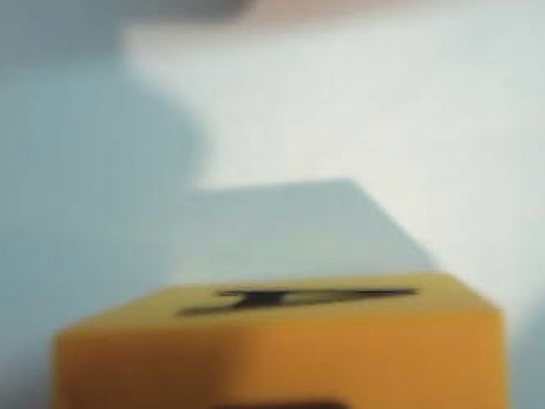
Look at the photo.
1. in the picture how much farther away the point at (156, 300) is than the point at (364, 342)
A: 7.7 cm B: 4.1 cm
B
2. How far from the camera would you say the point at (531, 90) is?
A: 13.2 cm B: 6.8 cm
A
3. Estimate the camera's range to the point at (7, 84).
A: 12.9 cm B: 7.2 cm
A
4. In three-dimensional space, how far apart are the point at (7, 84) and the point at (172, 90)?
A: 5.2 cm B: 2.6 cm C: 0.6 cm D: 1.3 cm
B
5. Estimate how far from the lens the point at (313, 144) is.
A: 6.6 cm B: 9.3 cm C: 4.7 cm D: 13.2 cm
D
